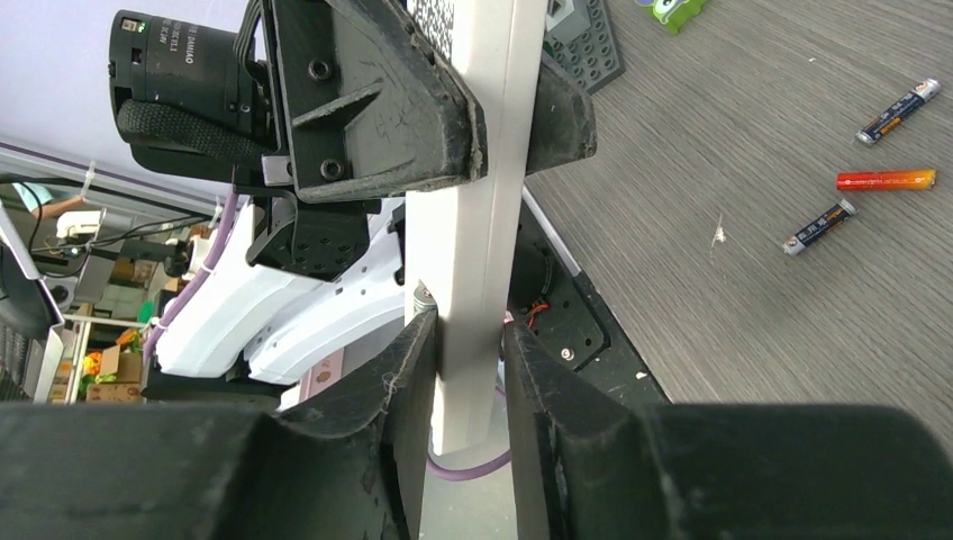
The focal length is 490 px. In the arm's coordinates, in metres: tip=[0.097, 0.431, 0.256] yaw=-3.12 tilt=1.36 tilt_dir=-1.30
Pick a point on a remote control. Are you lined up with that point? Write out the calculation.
Remote control: at (478, 236)
Spot straight below the gripper: (759, 394)
Offset right in the picture ≈ 0.030 m (measured parallel to the ground, though from here the point appears left of the landing spot)
Offset up in the picture ≈ 0.012 m
Picture right, in the arm's axes = (cos(yaw), sin(yaw)) = (cos(-3.12), sin(-3.12)) = (-1.000, -0.022)
Picture up, in the arm's axes = (-sin(yaw), cos(yaw)) = (0.022, -1.000)
Move = offset right × picture right + offset up × picture up = 0.030 × (-1.000, -0.022) + 0.012 × (0.022, -1.000) = (-0.030, -0.013) m
New position = tip + move = (0.097, 0.431) + (-0.030, -0.013) = (0.067, 0.418) m
Length of the move = √((-0.030)² + (-0.013)²) = 0.033 m
Lined up (within 0.02 m)? 0.033 ≥ 0.02, so no
